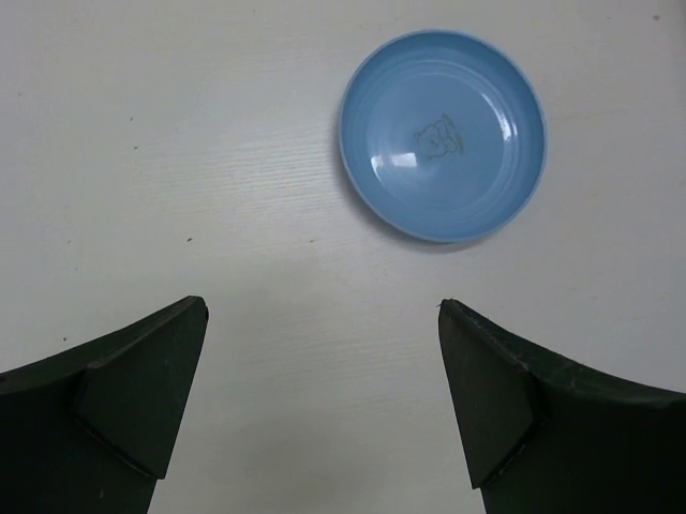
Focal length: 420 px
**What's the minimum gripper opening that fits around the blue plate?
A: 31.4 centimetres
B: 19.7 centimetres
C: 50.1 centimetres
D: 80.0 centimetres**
B: 19.7 centimetres

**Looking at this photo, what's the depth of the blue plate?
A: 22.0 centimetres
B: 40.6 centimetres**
B: 40.6 centimetres

